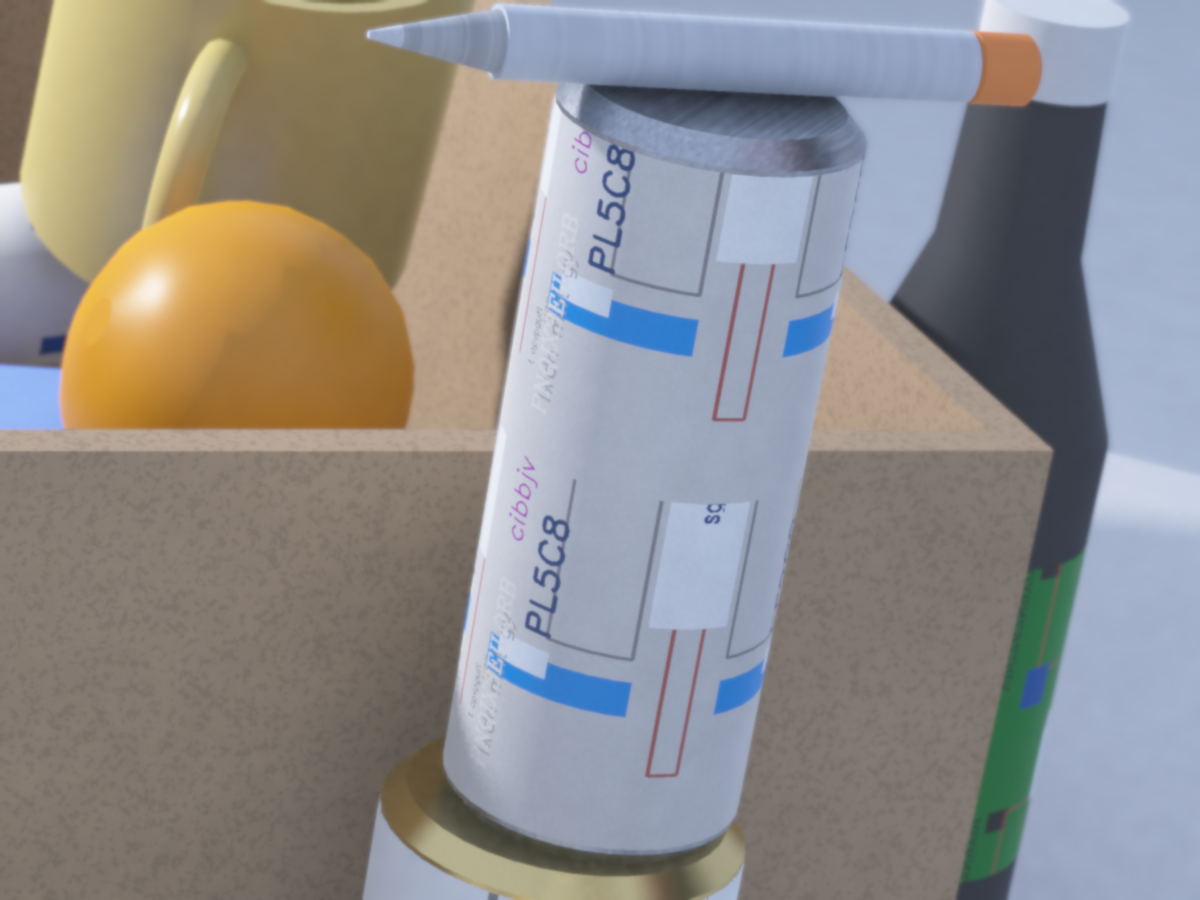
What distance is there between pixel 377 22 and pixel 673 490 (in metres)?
0.24

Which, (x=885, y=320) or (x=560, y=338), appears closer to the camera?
(x=560, y=338)

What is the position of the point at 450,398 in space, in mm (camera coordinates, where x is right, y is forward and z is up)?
(-37, 1138, 13)

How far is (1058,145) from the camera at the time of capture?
3.107 ft

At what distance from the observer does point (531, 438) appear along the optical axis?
772 millimetres

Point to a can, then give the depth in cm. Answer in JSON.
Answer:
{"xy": [649, 463], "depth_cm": 76.2}

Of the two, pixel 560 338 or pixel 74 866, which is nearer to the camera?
pixel 560 338

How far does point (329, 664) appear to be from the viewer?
2.752 feet

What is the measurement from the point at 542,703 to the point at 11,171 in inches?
18.19

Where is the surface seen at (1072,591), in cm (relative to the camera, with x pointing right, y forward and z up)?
(10.2, 98.7, -3.0)

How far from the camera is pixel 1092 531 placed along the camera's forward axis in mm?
1309

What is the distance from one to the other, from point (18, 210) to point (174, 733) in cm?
24.5

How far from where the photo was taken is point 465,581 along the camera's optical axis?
0.84 metres

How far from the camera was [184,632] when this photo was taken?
2.705 feet

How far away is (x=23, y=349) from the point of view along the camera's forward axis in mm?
1049

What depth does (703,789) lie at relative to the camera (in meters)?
0.79

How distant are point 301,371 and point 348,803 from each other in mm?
92

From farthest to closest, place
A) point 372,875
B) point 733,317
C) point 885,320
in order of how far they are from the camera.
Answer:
point 885,320 → point 372,875 → point 733,317
